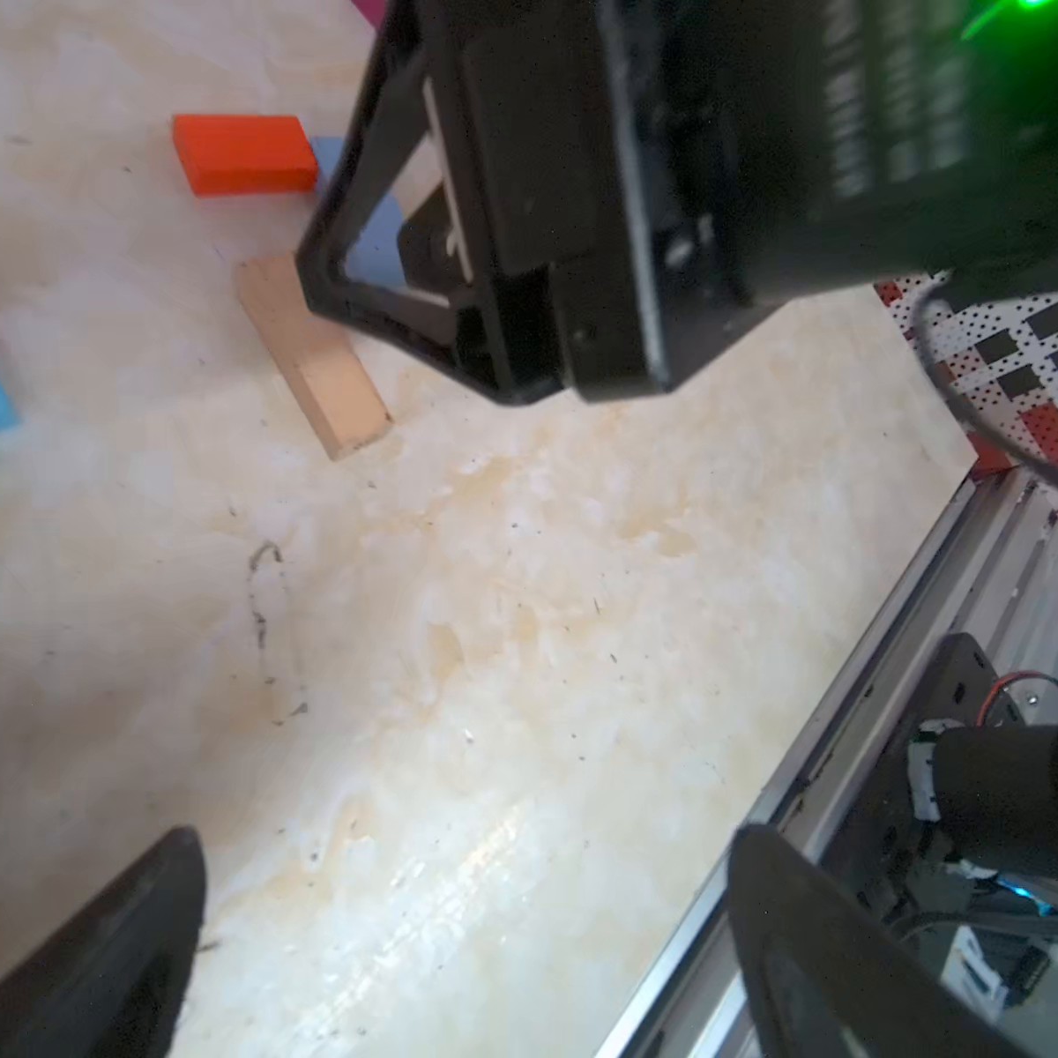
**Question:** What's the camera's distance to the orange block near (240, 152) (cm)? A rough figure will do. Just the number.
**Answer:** 23

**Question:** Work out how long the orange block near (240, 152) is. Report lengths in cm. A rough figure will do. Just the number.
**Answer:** 5

